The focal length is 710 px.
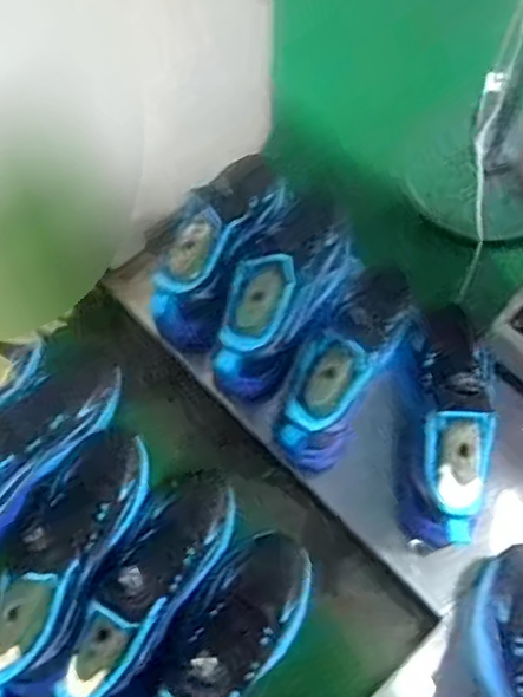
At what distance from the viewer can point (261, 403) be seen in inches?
30.74

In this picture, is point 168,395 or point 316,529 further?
point 168,395

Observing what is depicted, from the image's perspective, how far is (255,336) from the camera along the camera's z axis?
2.362 ft

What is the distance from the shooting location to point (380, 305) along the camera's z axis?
0.781 m

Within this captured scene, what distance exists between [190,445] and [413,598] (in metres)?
0.285

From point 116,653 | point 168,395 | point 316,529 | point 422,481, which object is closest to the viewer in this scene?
point 116,653

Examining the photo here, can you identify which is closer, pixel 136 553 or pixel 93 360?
pixel 136 553

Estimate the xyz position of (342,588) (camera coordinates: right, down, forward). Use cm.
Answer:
(8.3, 24.8, 72.6)

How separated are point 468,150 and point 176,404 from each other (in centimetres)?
108.6

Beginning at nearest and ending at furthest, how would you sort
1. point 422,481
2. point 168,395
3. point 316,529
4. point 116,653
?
point 116,653 → point 422,481 → point 316,529 → point 168,395

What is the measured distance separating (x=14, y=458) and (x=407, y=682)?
441 millimetres

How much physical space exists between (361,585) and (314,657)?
89mm

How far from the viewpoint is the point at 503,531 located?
0.737 metres

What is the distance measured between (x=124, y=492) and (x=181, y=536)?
77 millimetres

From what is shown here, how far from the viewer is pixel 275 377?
2.535ft

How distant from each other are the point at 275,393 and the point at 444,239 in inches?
43.70

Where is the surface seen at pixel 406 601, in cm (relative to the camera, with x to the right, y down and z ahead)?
(14.4, 25.3, 70.6)

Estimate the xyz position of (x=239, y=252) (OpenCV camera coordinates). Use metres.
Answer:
(-0.026, -0.106, 0.799)

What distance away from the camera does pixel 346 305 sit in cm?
78.4

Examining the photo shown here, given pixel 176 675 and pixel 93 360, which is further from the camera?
pixel 93 360

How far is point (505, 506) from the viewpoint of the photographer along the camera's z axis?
0.746 metres

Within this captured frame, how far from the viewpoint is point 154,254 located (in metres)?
0.858

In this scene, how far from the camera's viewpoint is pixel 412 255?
1829 mm
